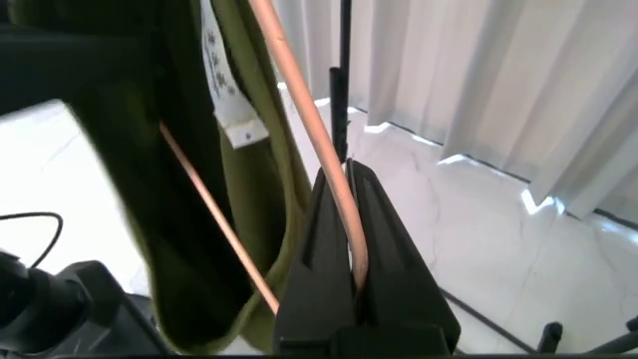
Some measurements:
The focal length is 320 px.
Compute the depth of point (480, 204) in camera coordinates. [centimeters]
134.1
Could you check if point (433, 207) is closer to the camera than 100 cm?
No.
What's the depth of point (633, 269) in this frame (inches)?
44.2
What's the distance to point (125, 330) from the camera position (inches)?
16.4
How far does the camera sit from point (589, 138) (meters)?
1.052
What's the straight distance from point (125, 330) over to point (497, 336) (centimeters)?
106.5
